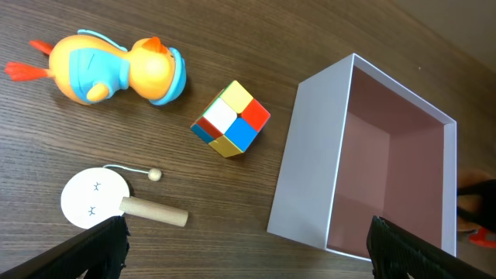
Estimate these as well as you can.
1. After a vertical flip of this frame, where would the wooden handle at pixel (x=136, y=206) appear: right or left? Answer in JSON.
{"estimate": "left"}
2. If a cover slid in from the right edge of the image, would the wooden handle at pixel (x=136, y=206) be hidden after or before the colourful puzzle cube at pixel (x=228, y=126)? Answer in JSON.
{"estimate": "after"}
3. Does nudging the small orange toy at pixel (x=94, y=69) toward the right edge of the picture mean closing in on the colourful puzzle cube at pixel (x=228, y=126) sideways? Answer in JSON.
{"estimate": "yes"}
